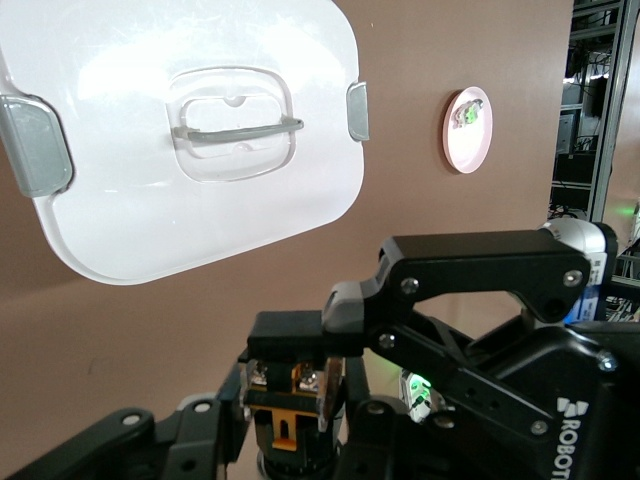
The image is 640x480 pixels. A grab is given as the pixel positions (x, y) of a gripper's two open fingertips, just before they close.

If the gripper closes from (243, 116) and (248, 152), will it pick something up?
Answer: Yes

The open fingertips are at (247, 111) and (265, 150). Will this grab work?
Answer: Yes

